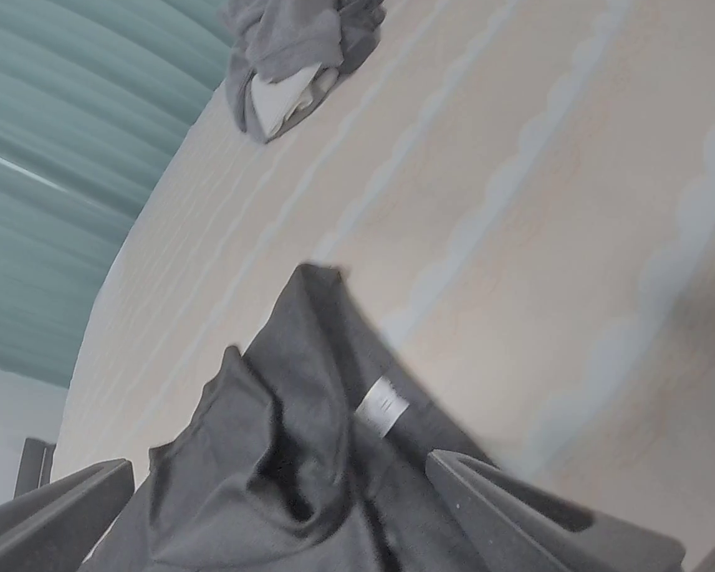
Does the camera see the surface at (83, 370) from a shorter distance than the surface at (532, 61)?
No
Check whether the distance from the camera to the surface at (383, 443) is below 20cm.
Yes
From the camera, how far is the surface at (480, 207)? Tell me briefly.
14.6cm, roughly.
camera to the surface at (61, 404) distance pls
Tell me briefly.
167.0cm from the camera.
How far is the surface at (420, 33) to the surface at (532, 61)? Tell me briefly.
About 12.3cm.
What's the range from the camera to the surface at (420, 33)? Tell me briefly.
Its depth is about 23.3cm.
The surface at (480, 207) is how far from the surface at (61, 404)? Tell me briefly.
The distance is about 286.5cm.
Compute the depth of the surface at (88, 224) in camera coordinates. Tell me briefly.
That's 129.1cm.
